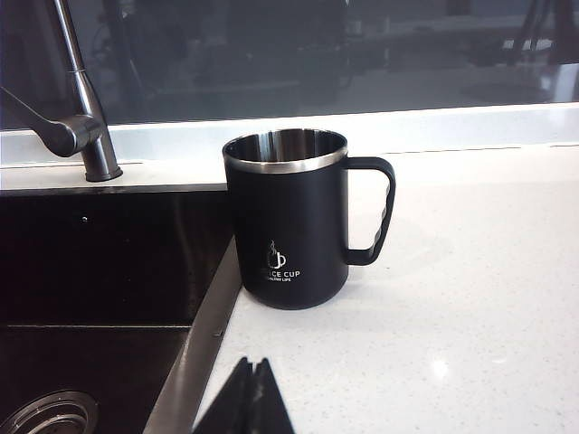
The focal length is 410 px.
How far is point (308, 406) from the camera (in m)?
0.218
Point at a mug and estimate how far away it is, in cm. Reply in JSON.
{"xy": [286, 174], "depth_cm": 23.9}
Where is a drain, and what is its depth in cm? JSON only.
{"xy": [67, 411], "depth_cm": 46.1}
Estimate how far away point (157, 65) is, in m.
0.583
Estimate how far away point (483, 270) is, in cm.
31.8
